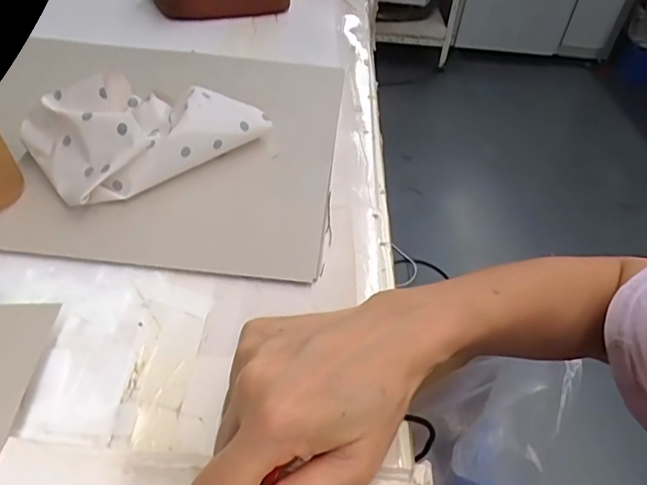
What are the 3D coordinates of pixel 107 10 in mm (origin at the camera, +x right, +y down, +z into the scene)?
(-340, -365, 797)

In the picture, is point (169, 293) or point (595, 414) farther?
point (595, 414)

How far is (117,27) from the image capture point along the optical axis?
776mm

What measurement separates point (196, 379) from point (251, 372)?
10.5 cm

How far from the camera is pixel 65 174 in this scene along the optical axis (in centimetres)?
41.9

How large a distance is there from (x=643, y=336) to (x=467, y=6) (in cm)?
217.6

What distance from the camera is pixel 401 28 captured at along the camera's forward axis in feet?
7.704

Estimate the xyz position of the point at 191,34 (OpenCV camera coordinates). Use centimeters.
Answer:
(-18.2, -28.8, 69.9)

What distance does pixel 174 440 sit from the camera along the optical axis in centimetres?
28.4

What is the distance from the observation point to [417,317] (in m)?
0.261

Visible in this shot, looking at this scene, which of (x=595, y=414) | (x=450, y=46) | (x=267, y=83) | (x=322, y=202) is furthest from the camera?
(x=450, y=46)

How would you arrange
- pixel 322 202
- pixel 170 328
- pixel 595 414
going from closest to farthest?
pixel 170 328 → pixel 322 202 → pixel 595 414

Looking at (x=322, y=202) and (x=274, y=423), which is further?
(x=322, y=202)

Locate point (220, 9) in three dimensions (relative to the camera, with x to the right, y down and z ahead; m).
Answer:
(-0.141, -0.322, 0.697)

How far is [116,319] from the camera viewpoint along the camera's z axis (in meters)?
0.340

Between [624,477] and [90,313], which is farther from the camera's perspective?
[624,477]

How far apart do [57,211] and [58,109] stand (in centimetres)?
8.6

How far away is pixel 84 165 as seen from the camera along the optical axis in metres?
0.417

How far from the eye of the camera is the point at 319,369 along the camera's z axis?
0.747 ft

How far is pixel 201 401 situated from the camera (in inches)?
11.86

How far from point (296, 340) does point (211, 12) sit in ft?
1.956

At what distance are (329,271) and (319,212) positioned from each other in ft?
0.230

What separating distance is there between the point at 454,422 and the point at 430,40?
6.211 feet
